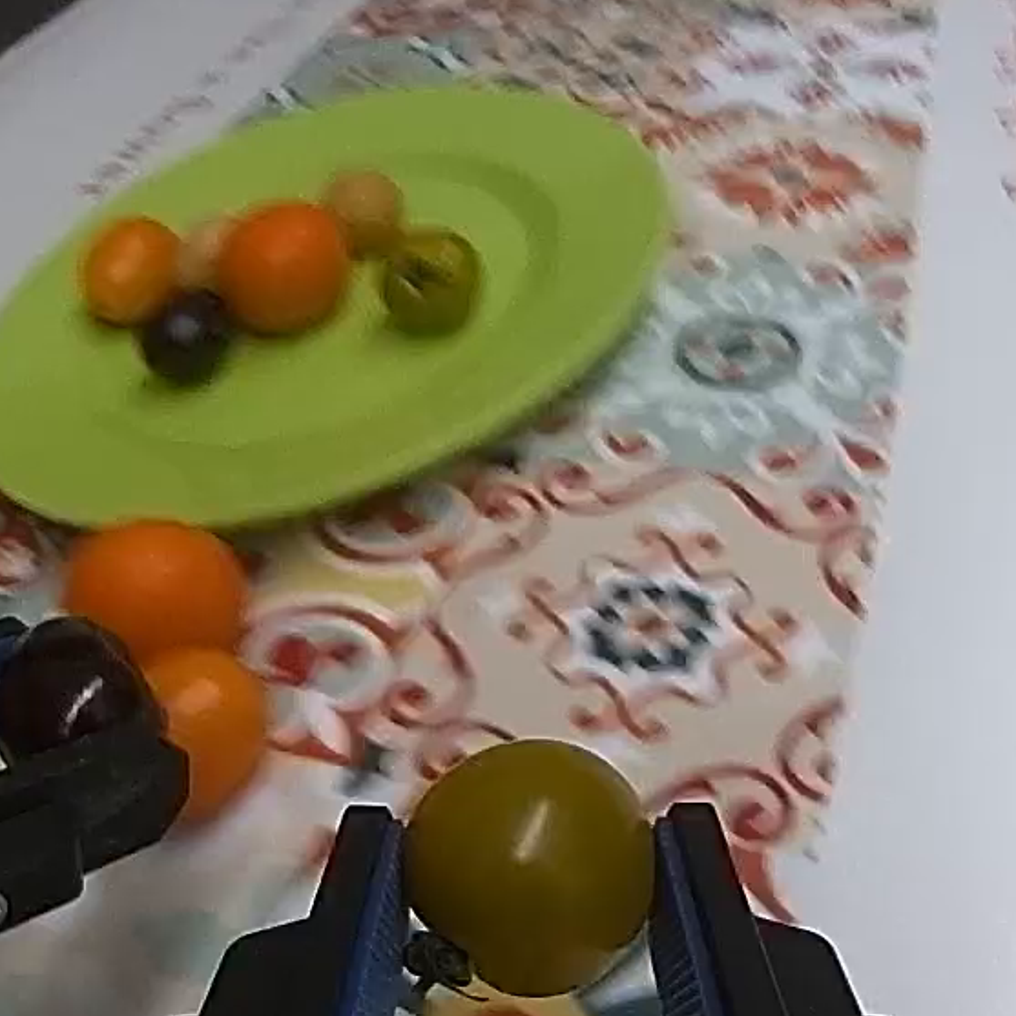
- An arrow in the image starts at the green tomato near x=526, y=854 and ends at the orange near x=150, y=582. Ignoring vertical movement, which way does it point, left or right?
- left
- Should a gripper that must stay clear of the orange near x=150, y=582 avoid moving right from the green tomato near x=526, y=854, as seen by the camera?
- no
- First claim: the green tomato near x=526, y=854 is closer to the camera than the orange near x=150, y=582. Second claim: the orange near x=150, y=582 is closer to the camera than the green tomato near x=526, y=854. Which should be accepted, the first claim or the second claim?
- the first claim
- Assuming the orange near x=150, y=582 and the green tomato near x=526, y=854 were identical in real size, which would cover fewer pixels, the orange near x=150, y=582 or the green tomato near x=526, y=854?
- the orange
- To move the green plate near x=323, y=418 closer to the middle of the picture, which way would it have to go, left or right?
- right
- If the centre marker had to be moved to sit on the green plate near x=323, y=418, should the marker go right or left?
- left
